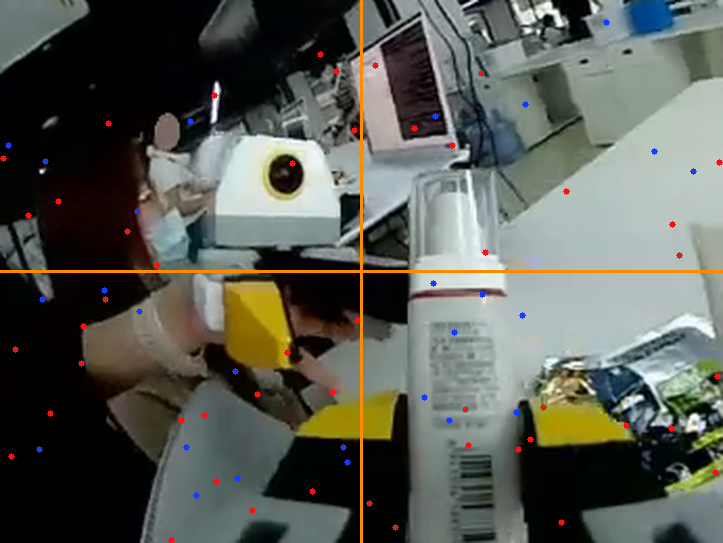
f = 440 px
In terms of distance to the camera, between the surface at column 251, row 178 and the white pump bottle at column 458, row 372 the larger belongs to the surface at column 251, row 178.
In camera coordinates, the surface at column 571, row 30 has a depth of 128 inches.
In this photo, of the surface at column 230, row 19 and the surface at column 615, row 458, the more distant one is the surface at column 230, row 19.
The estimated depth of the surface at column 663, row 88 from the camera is 81 inches.
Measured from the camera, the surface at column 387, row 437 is 4 inches away.
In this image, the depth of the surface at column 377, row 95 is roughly 32 inches.
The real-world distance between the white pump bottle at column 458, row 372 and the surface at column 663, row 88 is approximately 114 inches.
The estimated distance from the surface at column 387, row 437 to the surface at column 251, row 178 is 7 inches.
